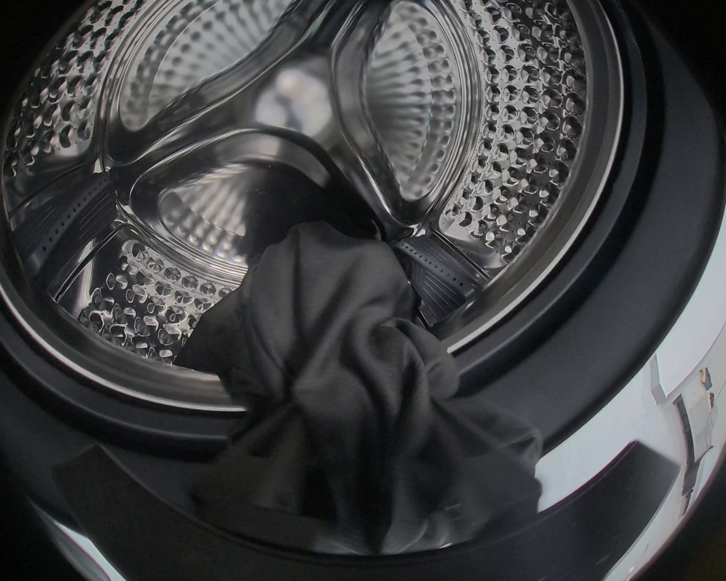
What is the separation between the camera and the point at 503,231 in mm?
213

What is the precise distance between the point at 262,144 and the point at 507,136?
0.30m

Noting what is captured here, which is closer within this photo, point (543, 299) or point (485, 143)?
point (543, 299)

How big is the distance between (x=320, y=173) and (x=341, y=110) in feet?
0.25

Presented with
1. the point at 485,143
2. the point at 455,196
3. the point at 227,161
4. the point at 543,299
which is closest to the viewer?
the point at 543,299

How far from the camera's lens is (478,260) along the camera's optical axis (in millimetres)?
243

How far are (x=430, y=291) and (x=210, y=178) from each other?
30.2cm

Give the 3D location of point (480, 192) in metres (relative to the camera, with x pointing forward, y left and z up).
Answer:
(0.236, -0.168, 0.139)

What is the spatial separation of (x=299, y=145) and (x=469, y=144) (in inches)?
9.50

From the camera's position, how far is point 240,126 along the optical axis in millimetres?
140

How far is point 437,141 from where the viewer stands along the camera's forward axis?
0.24 m

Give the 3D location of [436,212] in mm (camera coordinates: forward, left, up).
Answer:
(306, -124, 132)

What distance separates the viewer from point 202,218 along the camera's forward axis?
20.7 centimetres

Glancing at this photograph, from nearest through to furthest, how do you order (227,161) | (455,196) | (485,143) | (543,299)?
(543,299), (227,161), (485,143), (455,196)

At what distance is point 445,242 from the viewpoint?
0.957ft

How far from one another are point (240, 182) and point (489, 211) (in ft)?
1.05

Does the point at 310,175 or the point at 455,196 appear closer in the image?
the point at 310,175

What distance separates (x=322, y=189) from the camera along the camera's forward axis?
0.752 ft

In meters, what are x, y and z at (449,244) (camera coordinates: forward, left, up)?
(0.284, -0.134, 0.071)

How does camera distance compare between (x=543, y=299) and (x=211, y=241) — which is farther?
(x=211, y=241)

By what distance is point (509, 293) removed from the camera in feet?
0.35

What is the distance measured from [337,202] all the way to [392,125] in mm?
124

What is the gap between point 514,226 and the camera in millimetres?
198
